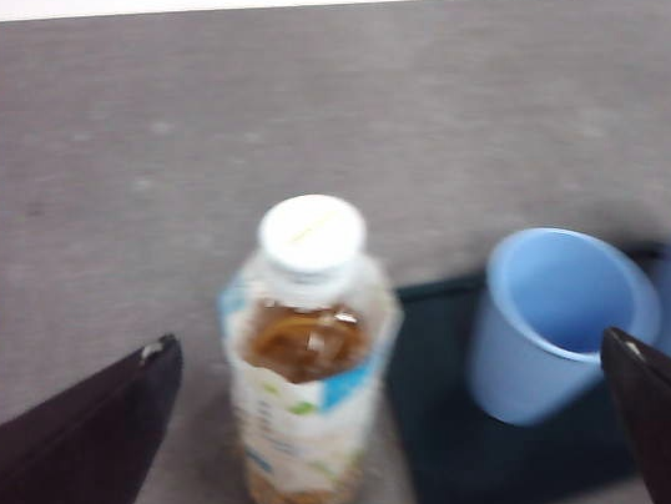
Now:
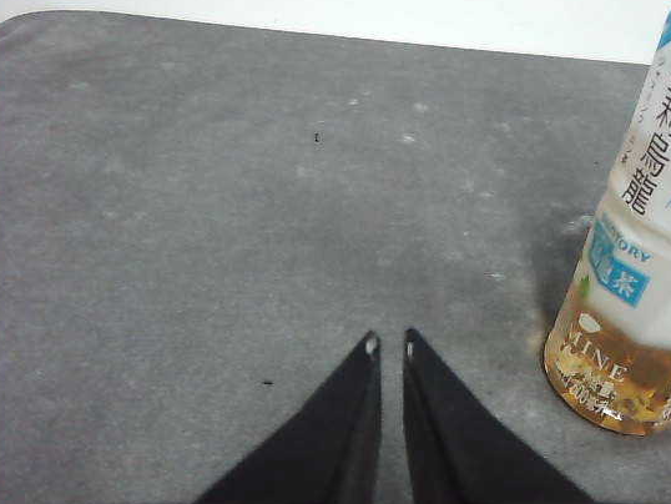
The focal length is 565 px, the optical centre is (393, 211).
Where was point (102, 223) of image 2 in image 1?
out of view
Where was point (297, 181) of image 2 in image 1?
[14, 284]
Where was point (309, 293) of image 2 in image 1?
hidden
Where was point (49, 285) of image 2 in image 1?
out of view
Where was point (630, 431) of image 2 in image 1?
out of view
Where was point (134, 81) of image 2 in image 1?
out of view
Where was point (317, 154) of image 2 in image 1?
[37, 234]
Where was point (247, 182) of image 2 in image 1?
out of view
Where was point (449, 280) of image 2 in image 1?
hidden
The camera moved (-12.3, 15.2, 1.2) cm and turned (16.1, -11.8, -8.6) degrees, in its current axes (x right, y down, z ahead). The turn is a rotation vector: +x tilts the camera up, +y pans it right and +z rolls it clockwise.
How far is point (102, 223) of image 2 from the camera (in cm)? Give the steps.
Same point in image 1: out of view, so can't triangulate
Depth by eye ≈ 33.8 cm
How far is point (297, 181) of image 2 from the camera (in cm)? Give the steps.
Same point in image 1: (14, 284)
Lens distortion: small
With the camera's turn undone = (14, 284) rotated by (-16.1, 11.8, 8.6) degrees = (130, 389)
Disparity in y = 389 - 181 = 208 px
Pixels from centre = 389 - 211 = 178 px
Depth = (focal length · move down - pixels from centre · move ahead) / disparity = (565 · 15.2 - 178 · 1.2) / 208 = (8588 - 213.6) / 208 = 8374.4 / 208 = 40.3 cm
